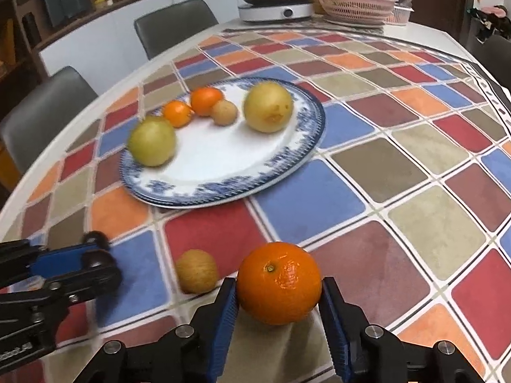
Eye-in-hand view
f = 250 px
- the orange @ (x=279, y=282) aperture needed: 3.7 centimeters.
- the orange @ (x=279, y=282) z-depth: 9.9 centimeters.
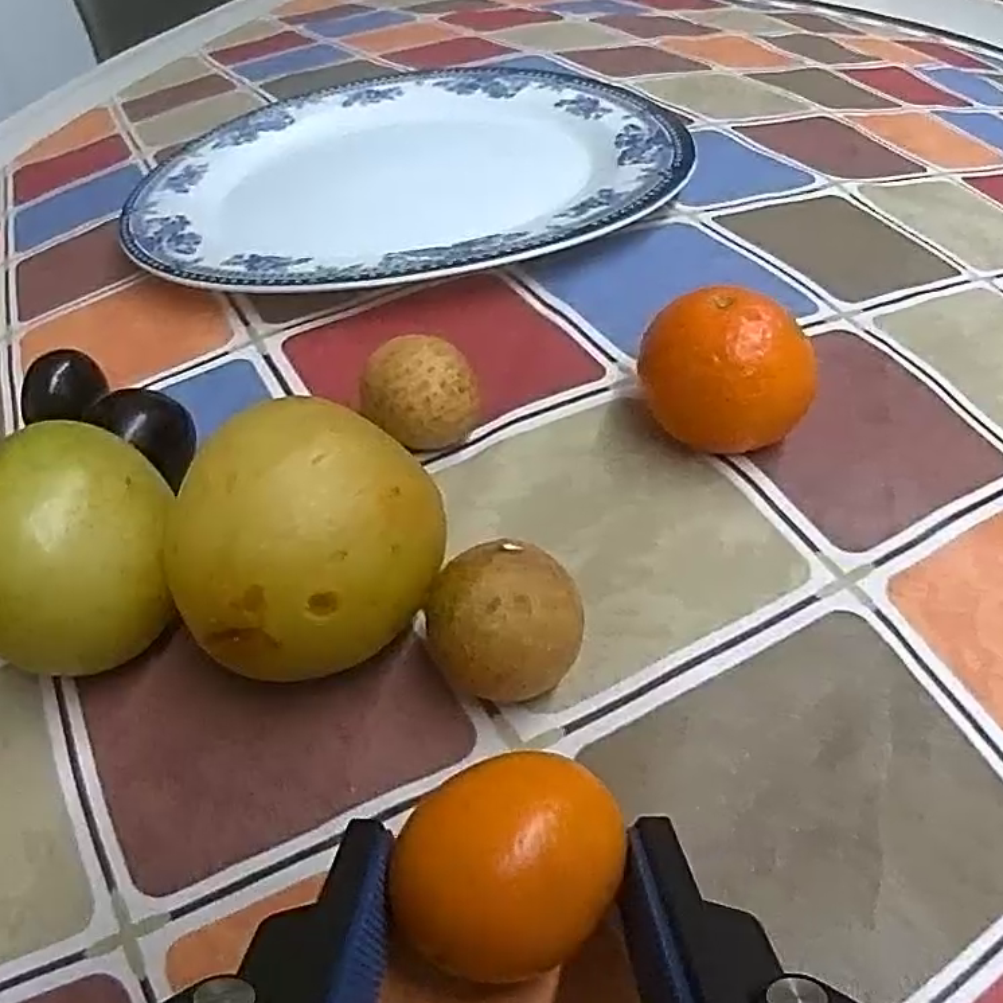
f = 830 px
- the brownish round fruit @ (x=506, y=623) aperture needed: 2.6 centimeters.
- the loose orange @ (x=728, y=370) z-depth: 16.1 centimeters.
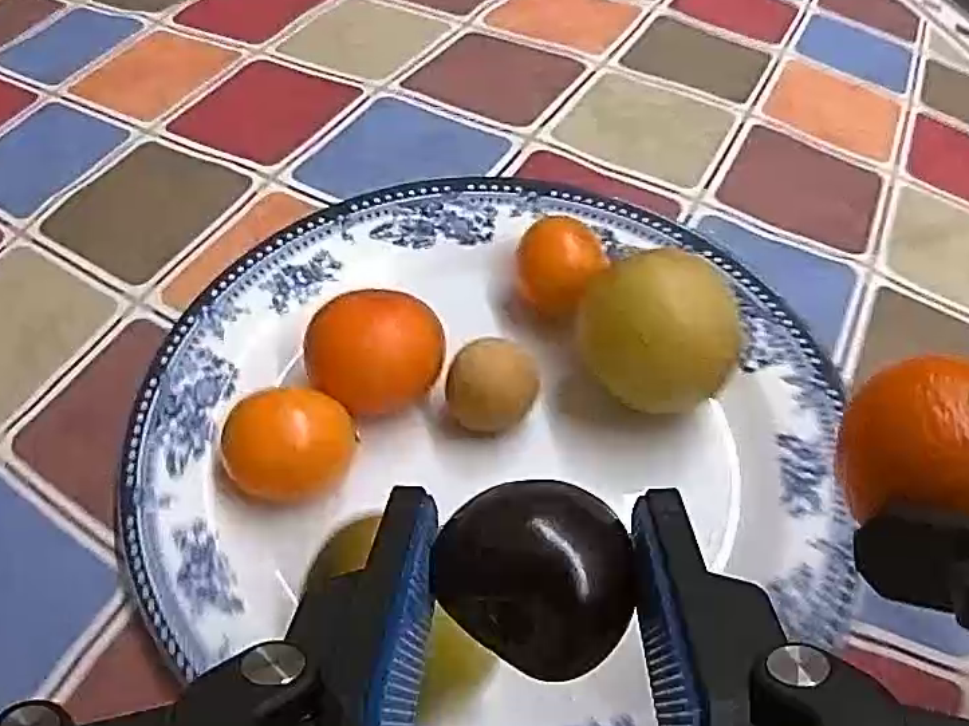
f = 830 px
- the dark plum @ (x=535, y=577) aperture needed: 2.9 centimeters.
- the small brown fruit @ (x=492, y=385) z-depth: 23.1 centimeters.
